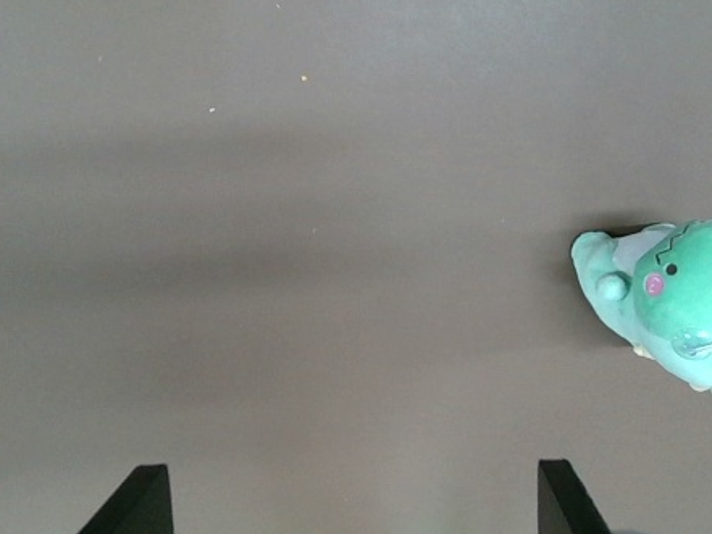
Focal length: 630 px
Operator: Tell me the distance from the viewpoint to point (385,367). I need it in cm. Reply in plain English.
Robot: That's 61.9 cm.
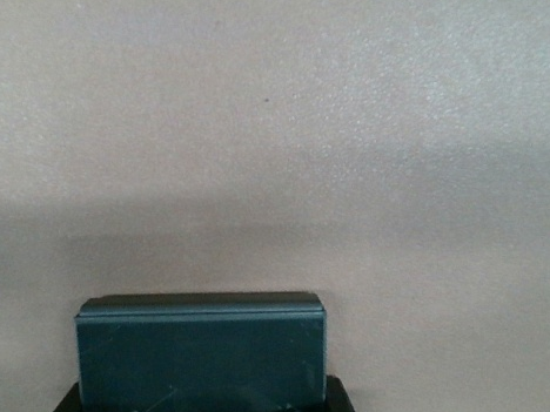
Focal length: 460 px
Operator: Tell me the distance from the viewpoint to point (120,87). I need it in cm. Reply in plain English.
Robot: That's 13.0 cm.
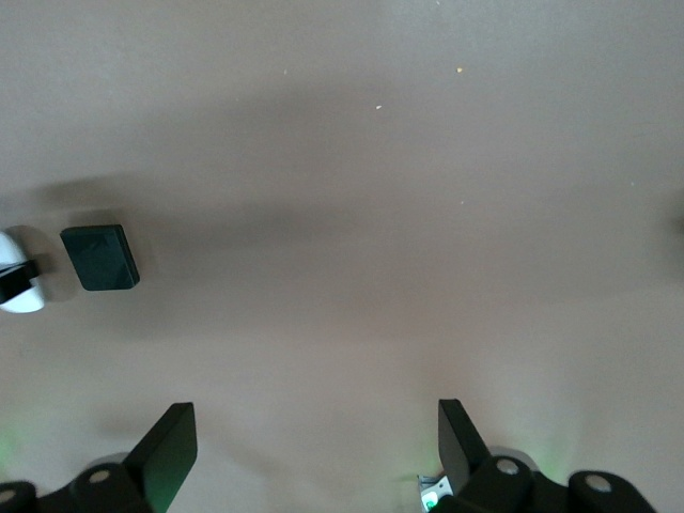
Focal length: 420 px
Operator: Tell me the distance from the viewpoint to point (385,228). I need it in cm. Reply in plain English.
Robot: That's 47.3 cm.
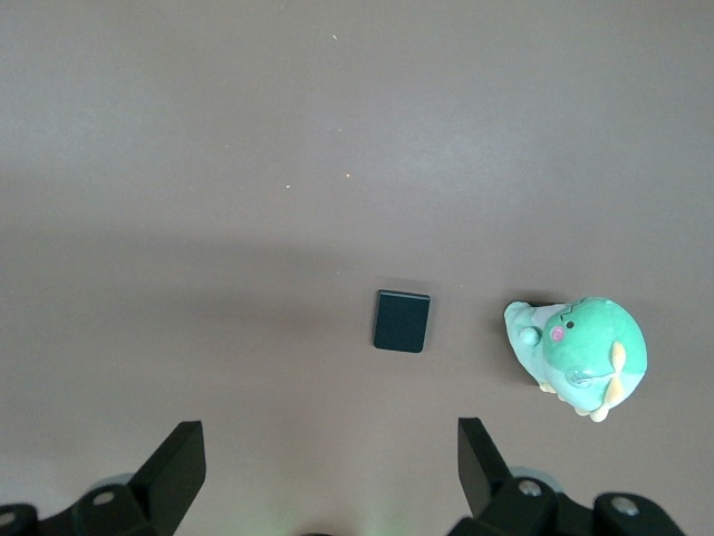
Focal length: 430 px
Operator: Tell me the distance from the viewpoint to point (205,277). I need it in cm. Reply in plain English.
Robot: That's 61.6 cm.
